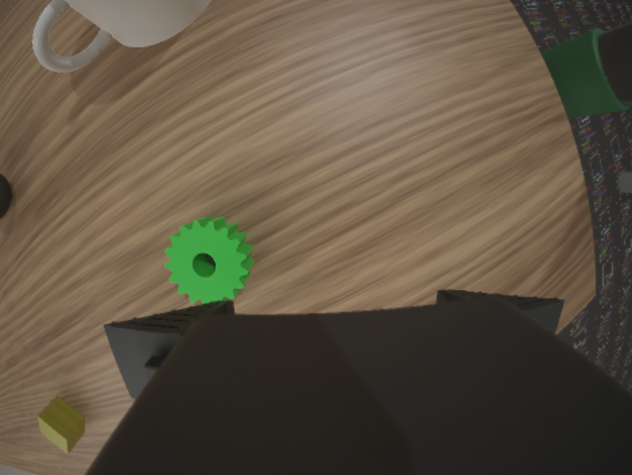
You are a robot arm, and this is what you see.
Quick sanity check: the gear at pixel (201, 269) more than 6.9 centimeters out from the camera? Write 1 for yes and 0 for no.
1
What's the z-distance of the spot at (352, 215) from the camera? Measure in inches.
around 6.4 inches
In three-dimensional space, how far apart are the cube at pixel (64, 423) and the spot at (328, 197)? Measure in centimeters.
around 33.5 centimeters
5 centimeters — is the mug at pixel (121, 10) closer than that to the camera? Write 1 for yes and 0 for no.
0
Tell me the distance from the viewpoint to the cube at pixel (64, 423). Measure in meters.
around 0.158 meters
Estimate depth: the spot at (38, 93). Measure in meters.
around 0.128 meters
